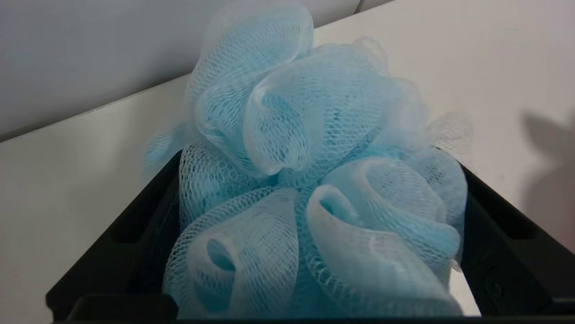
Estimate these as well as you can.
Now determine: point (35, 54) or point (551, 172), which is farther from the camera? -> point (551, 172)
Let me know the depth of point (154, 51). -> 0.156 m
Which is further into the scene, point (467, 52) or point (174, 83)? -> point (467, 52)
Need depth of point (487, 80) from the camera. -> 0.213 m
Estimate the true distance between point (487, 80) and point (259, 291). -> 0.233 m
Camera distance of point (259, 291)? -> 0.066 m
